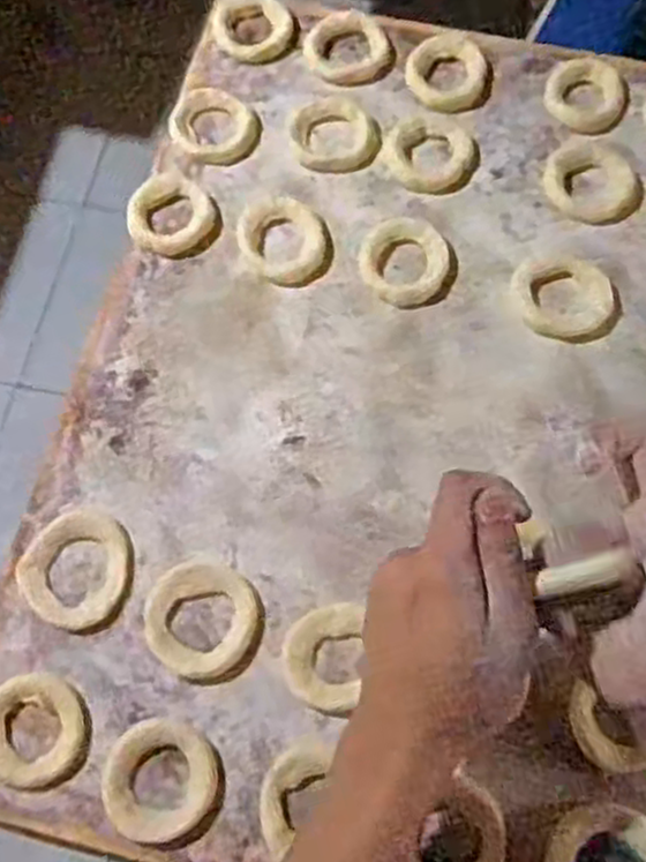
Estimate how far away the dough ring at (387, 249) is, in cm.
60.0
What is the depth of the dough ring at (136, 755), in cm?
48.2
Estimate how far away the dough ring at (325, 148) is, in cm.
65.1
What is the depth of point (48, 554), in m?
0.53
